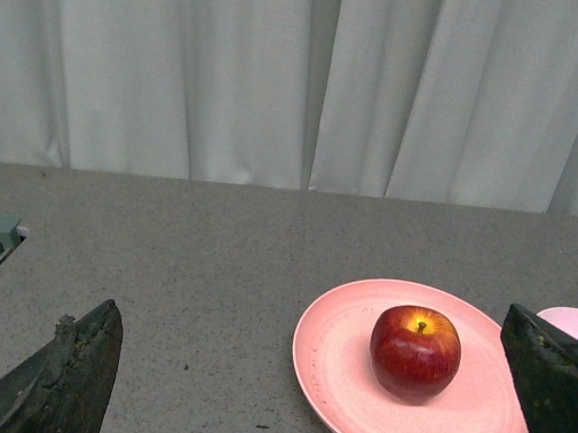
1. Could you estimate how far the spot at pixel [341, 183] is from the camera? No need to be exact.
The camera is 76 cm from the spot at pixel [341, 183].
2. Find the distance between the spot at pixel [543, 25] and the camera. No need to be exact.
The spot at pixel [543, 25] sits about 63 cm away.
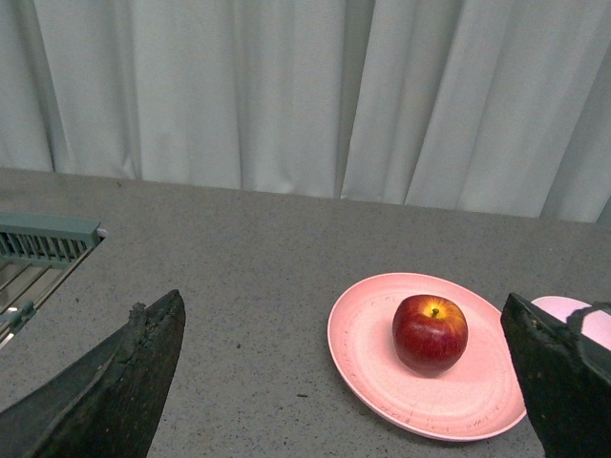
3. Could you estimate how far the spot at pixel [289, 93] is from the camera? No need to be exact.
The camera is 67 cm from the spot at pixel [289, 93].
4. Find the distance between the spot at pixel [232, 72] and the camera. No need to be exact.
The spot at pixel [232, 72] sits about 66 cm away.
